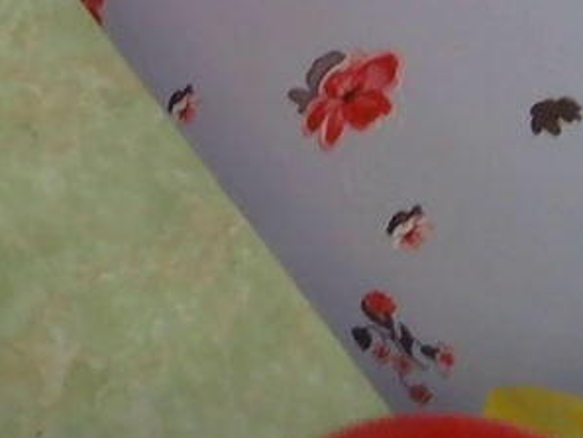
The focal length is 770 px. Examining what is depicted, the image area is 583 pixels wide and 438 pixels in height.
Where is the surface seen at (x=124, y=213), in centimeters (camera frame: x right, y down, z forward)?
(-13.8, -0.5, 62.8)

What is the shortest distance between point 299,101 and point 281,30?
73 mm

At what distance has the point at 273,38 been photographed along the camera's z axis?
0.770m

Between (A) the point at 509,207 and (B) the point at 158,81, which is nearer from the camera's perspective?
(A) the point at 509,207

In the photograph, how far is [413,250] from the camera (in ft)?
2.507

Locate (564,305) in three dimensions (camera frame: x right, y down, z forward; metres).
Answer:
(0.232, 0.072, 0.721)

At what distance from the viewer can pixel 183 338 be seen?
1.945 feet

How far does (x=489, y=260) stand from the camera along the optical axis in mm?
737

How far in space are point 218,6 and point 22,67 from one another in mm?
233

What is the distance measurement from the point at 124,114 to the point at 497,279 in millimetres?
372

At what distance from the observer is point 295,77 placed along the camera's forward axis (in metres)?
0.772

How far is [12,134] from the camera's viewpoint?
586mm

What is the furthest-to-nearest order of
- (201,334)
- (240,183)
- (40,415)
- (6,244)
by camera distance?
(240,183), (201,334), (6,244), (40,415)

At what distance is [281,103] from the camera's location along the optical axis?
78.4cm

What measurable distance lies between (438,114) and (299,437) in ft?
1.015

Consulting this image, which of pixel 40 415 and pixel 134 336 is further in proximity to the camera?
pixel 134 336

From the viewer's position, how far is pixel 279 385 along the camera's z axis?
2.109 ft

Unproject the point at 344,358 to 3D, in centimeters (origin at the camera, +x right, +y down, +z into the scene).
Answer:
(4.5, 12.4, 73.0)

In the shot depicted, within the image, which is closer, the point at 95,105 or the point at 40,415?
the point at 40,415

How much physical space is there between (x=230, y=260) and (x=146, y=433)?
211mm

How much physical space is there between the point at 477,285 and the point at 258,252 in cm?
20.2

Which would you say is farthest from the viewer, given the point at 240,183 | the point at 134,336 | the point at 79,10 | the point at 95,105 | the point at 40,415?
the point at 240,183

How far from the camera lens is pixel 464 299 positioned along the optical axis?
2.477 feet
